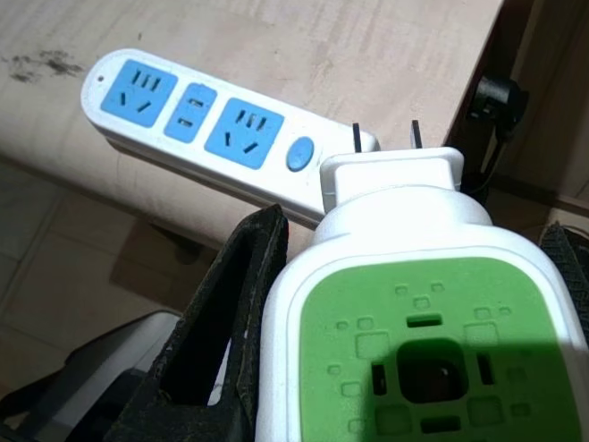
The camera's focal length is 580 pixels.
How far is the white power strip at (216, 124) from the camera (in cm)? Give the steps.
Actual span ≈ 5.7 cm
Edges: (197, 177), (231, 84)
Span in the image = sqrt((231 - 197)^2 + (177 - 84)^2) = 99 px
Distance = focal length * actual span / span in the image = 580 * 5.7 / 99 = 33.4 cm
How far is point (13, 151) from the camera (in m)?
0.384
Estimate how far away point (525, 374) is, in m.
0.083
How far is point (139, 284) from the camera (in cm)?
114.0
